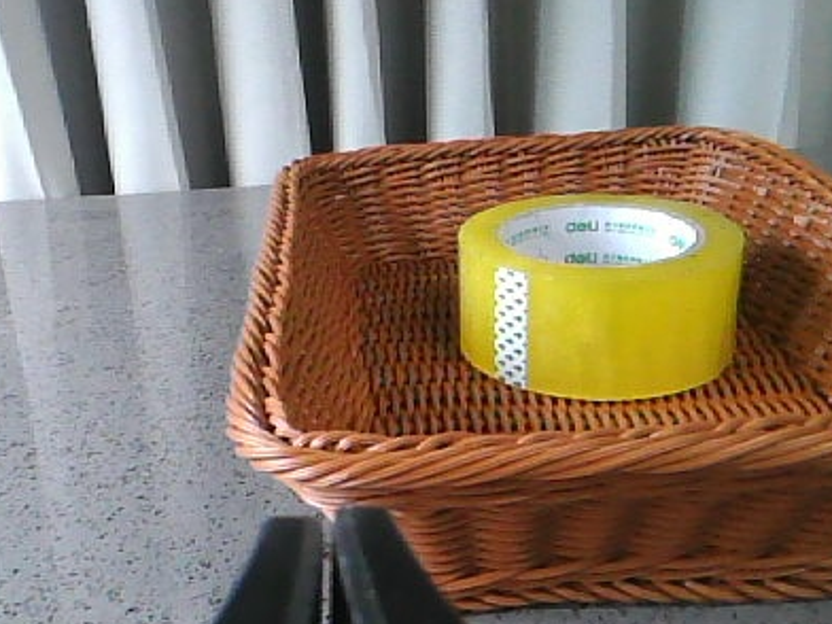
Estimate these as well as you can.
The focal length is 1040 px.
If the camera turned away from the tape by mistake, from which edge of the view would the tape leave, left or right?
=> Right.
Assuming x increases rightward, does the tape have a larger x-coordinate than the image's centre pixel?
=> Yes.
